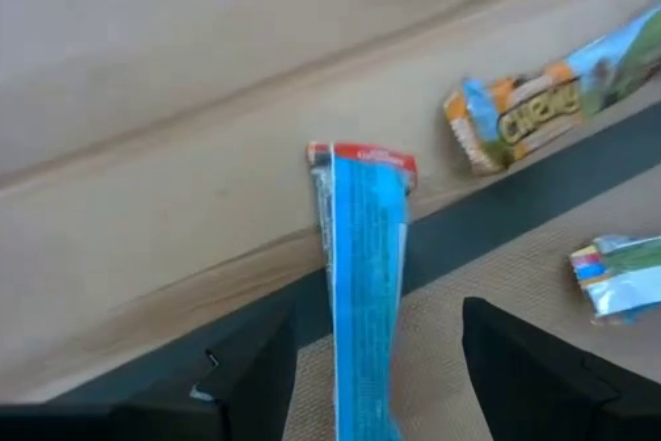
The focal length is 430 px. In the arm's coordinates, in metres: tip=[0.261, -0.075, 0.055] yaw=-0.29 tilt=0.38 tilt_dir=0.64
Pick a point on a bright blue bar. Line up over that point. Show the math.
Bright blue bar: at (369, 302)
Where the gripper would land: (352, 295)
Offset right in the picture ≈ 0.005 m
Offset up in the picture ≈ -0.003 m
Picture right, in the arm's axes = (cos(yaw), sin(yaw)) = (cos(-0.29), sin(-0.29)) = (0.958, -0.286)
Picture up, in the arm's axes = (-sin(yaw), cos(yaw)) = (0.286, 0.958)
Move = offset right * picture right + offset up * picture up = 0.005 * (0.958, -0.286) + (-0.003) * (0.286, 0.958) = (0.004, -0.004) m
Goal = tip + move = (0.261, -0.075) + (0.004, -0.004) = (0.265, -0.079) m
Length of the move = sqrt(0.004^2 + (-0.004)^2) = 0.006 m
Already lined up (within 0.02 m)? 0.006 < 0.02, so yes
